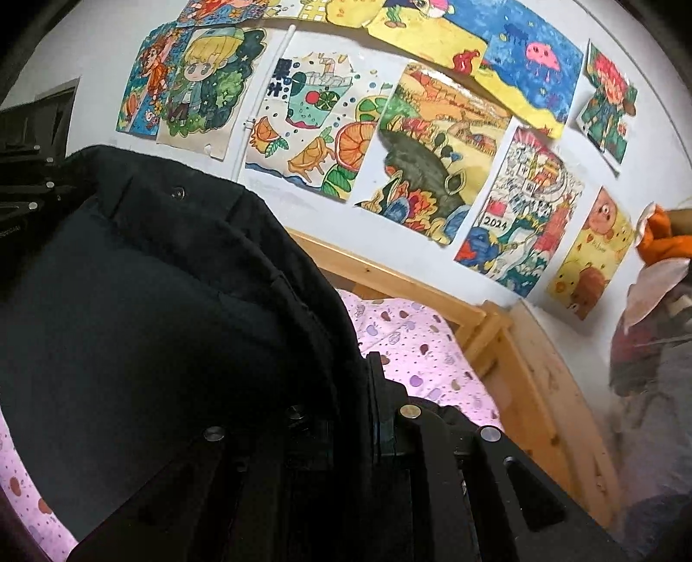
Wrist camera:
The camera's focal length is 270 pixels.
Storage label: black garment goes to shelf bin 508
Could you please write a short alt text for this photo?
A black garment is held up close to the camera in a room with colorful drawings on the wall.
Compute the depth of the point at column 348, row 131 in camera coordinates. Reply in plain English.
The z-distance from the camera to the point at column 348, row 131 is 18.8 inches.
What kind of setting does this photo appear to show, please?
A bedroom
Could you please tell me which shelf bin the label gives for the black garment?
The label gives shelf bin 508 for the black garment.
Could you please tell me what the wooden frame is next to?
The white wall
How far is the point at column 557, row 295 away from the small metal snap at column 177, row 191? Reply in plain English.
A straight line from the point at column 557, row 295 to the small metal snap at column 177, row 191 would be 32.8 inches long.
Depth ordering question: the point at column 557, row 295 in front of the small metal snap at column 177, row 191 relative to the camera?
No
